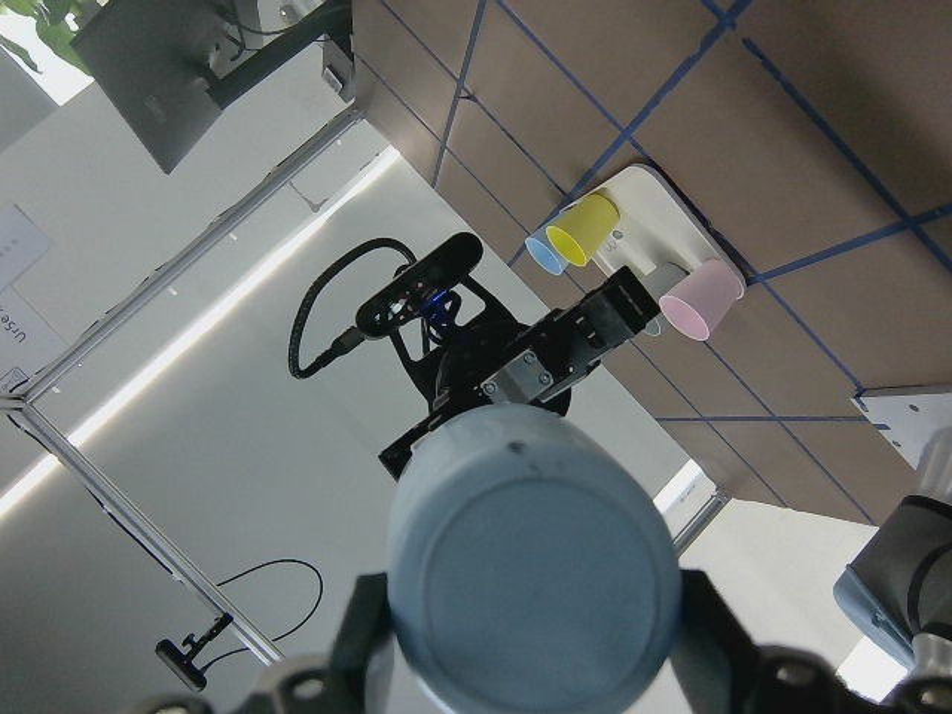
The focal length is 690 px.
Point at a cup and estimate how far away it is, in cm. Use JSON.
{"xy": [576, 234], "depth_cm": 96.5}
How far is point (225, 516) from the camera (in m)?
2.559
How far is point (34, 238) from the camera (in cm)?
251.2
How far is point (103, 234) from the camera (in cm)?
256.2
